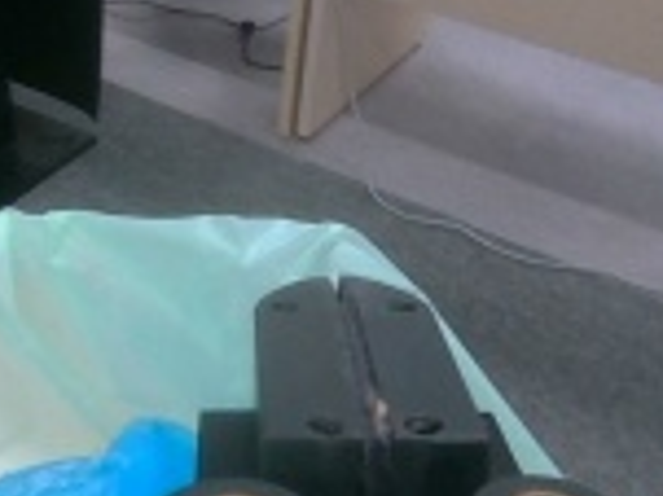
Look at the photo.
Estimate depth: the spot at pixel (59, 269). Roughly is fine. Around 18 centimeters
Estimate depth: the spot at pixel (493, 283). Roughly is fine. Around 160 centimeters
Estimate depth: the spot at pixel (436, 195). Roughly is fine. Around 178 centimeters
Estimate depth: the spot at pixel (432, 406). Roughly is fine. Around 8 centimeters
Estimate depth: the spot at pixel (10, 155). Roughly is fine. Around 166 centimeters
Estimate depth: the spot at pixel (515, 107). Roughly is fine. Around 208 centimeters
